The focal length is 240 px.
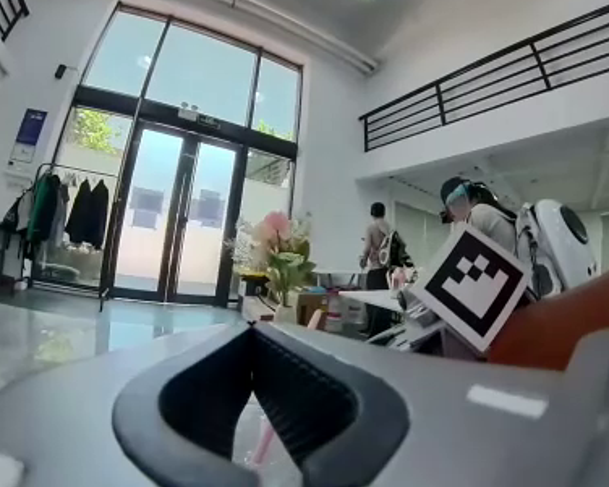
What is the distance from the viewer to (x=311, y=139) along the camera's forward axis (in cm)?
392.1

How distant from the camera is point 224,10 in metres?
2.78

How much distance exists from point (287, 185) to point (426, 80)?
2.95 metres

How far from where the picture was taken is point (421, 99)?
352.1 centimetres

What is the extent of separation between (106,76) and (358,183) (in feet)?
14.98

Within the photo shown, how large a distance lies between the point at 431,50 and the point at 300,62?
7.802 ft

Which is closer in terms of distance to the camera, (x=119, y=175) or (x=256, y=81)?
(x=119, y=175)

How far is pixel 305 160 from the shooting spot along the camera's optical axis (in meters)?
3.86

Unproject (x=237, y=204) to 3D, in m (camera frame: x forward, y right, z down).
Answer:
(3.457, -0.980, -0.564)

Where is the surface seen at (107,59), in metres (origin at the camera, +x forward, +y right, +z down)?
(2.119, -2.687, -2.569)

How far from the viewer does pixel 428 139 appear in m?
3.43

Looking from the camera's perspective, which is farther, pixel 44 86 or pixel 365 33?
pixel 365 33

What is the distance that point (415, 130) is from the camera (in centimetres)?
373.5

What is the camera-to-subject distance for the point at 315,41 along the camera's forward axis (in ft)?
11.82

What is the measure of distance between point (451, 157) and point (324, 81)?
2.62 metres

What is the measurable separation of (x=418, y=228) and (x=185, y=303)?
5117mm

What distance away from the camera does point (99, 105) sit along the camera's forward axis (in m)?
2.15

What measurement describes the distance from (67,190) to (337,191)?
13.127ft

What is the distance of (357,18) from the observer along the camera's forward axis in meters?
3.85

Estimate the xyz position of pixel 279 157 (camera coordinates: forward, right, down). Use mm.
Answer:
(3854, -388, -1414)

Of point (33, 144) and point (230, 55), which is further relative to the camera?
point (230, 55)
